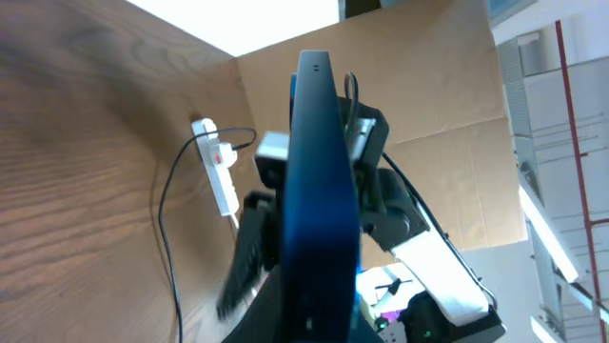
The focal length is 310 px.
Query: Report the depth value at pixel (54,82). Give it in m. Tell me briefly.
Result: Close to 0.340 m.
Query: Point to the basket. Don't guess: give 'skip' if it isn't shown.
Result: skip
